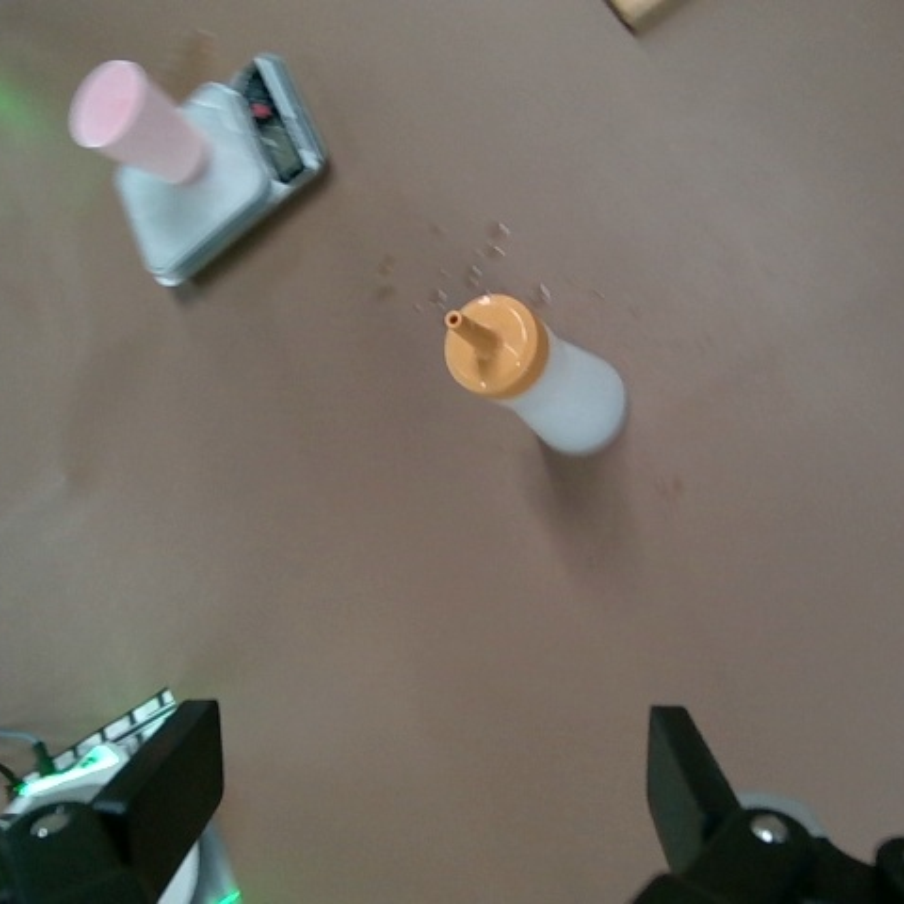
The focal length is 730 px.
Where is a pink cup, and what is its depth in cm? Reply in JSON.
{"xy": [121, 117], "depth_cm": 58.9}
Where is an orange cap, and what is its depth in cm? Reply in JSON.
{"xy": [494, 334], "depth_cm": 37.7}
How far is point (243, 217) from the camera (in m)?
0.646
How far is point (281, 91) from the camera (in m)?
0.657
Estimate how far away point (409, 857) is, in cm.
52.8
